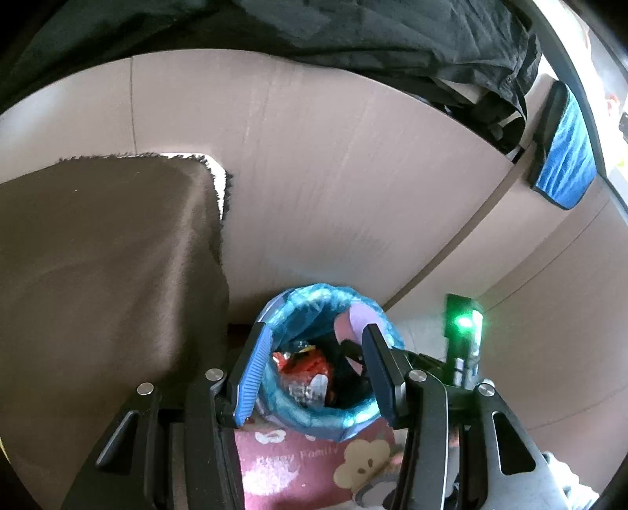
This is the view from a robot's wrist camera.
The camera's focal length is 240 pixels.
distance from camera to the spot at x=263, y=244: 297 mm.
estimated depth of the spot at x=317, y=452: 462 mm.
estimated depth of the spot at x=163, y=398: 64 mm.
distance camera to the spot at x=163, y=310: 102 mm.
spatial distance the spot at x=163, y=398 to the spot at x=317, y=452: 579 mm.
